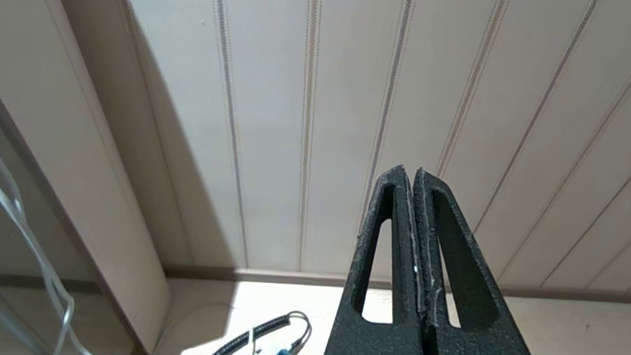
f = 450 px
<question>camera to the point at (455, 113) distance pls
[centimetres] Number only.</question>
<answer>67.8</answer>
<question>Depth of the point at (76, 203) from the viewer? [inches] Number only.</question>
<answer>26.2</answer>
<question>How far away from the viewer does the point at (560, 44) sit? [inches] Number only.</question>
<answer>22.3</answer>
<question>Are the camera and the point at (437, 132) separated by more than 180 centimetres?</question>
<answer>no</answer>
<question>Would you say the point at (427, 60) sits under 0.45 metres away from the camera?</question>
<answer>no</answer>
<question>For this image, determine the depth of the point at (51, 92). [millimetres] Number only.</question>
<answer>600</answer>
